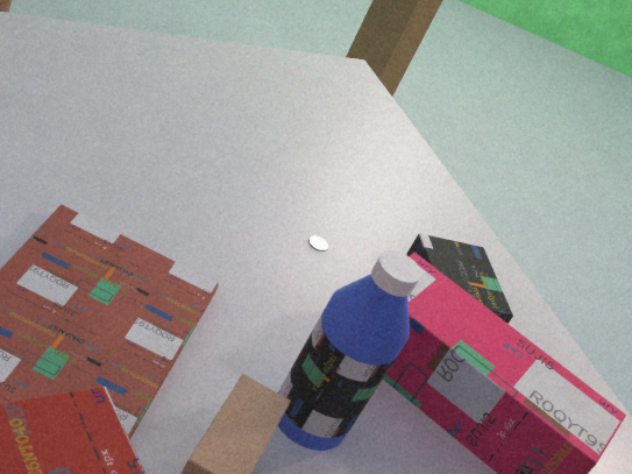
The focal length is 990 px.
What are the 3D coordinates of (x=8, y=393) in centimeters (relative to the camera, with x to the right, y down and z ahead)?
(-19.6, 10.0, 63.1)

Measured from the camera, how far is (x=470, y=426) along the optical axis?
76.8 cm

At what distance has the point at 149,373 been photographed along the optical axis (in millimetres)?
691

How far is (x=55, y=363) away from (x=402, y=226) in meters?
0.423

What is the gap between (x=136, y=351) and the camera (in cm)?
70.2

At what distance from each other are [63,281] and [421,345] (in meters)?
0.275

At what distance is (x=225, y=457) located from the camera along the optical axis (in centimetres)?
59.4

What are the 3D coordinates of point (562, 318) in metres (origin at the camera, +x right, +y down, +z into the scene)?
(0.556, 0.184, 2.242)

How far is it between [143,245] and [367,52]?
5.168 ft

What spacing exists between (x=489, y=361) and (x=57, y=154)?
404 millimetres

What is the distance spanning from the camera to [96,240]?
0.773 metres

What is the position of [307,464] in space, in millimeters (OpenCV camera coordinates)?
(-6, 160, 701)

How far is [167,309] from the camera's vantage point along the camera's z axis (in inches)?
29.39

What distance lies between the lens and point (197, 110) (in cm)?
99.8

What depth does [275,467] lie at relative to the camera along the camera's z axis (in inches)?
27.04

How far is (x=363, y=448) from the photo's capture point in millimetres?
734
